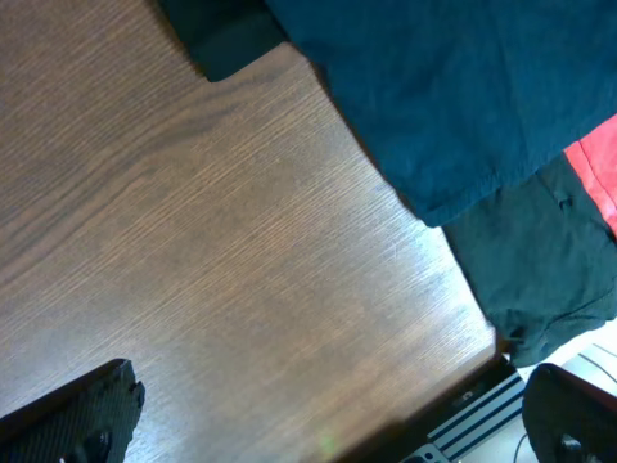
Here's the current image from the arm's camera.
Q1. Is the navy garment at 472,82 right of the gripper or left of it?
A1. right

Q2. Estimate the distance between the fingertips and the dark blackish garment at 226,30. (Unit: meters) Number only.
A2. 0.198

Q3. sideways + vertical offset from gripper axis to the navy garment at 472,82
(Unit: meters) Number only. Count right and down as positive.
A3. [0.087, -0.047]

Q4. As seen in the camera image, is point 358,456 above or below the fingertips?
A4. below

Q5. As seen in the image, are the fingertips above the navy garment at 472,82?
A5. no

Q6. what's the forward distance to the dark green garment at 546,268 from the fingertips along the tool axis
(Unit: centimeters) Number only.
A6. 22.8

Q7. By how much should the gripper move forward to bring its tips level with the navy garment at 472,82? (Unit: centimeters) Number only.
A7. 20.3

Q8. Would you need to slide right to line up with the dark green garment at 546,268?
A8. yes

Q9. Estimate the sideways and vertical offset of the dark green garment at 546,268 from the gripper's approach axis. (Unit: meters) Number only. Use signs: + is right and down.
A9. [0.176, 0.099]

